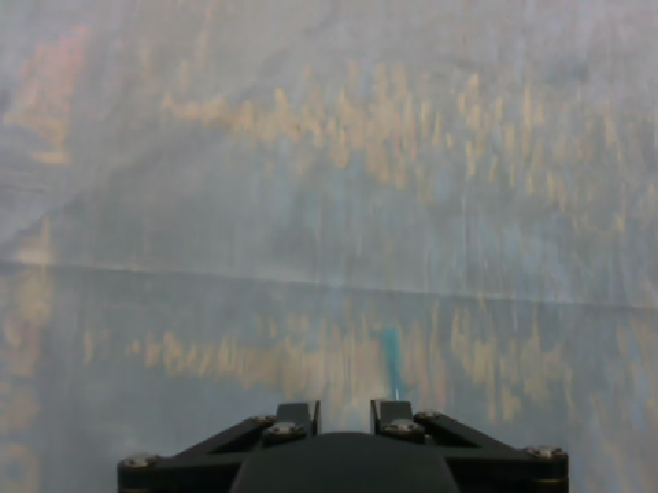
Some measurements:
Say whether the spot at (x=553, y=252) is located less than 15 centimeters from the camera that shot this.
no
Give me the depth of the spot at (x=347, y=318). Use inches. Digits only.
14.1
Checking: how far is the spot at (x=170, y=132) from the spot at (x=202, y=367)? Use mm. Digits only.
137
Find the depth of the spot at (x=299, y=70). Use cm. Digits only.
36.7
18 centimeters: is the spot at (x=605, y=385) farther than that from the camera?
yes
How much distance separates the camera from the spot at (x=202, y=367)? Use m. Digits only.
0.357
